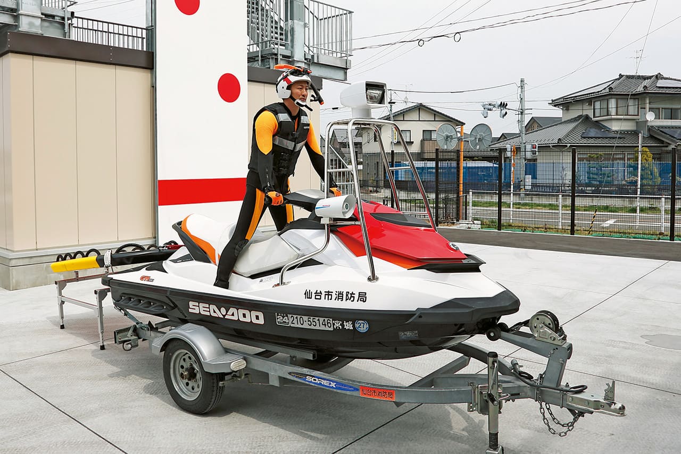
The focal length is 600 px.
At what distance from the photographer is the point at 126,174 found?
31.7 feet

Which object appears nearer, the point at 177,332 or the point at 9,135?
the point at 177,332

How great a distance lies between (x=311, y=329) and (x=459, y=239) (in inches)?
422

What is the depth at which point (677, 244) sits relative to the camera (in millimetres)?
13070

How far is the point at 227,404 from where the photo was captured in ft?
14.8

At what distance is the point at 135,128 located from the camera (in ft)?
32.0

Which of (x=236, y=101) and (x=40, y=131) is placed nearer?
(x=40, y=131)

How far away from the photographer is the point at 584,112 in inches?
1998

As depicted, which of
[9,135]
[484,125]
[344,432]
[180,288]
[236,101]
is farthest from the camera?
[484,125]

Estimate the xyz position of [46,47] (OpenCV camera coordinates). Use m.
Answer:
(-4.22, -2.58, 8.68)

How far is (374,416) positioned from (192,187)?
6744mm

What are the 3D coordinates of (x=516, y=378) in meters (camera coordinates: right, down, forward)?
(1.05, 0.90, 3.62)

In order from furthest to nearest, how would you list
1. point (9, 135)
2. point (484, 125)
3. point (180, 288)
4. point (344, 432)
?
point (484, 125)
point (9, 135)
point (180, 288)
point (344, 432)

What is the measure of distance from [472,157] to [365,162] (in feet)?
26.0

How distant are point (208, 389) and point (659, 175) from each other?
63.0 ft

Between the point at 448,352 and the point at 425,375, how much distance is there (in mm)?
678

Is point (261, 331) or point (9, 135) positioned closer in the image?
point (261, 331)

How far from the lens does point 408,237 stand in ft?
13.0

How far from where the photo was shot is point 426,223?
4242 millimetres

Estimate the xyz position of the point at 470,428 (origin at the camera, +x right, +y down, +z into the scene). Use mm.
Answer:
(877, 1358, 4078)

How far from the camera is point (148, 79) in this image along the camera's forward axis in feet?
32.5

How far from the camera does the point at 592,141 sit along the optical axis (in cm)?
4419

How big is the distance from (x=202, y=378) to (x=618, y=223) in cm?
1607
